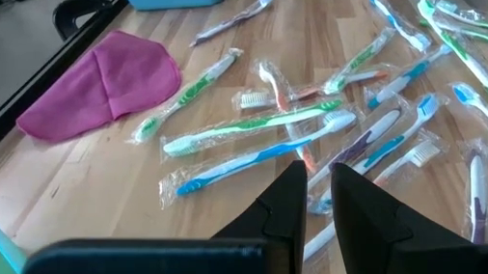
[INFO] the green-handled toothbrush at x=148, y=128 left or right of hand: Left.
